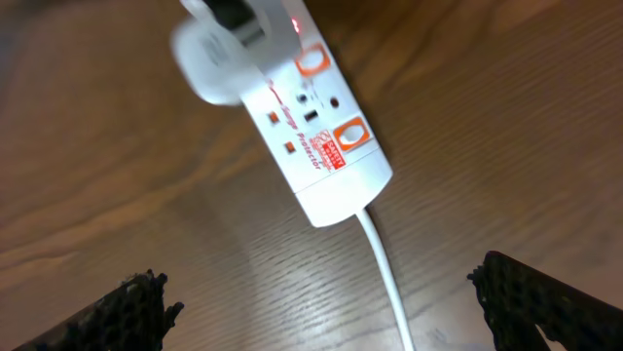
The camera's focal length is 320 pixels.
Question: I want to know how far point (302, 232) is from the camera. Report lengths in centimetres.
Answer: The camera is 24.4 cm from point (302, 232).

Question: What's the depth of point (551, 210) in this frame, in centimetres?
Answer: About 22.4 cm.

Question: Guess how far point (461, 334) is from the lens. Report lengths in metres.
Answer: Maybe 0.244 m.

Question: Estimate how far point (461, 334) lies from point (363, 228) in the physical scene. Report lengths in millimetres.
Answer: That's roughly 115 mm.

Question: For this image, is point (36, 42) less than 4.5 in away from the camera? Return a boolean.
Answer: False

